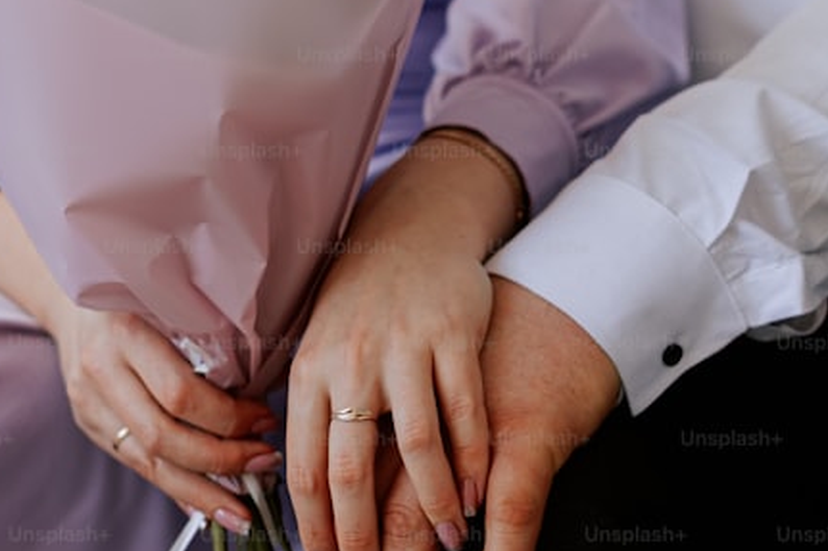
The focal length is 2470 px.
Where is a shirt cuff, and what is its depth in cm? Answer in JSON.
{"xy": [627, 283], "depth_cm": 106.7}
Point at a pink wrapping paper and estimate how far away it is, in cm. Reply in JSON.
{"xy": [202, 64], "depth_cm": 94.6}
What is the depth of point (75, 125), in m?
0.96
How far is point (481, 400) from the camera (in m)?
1.03
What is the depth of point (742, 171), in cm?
108.5
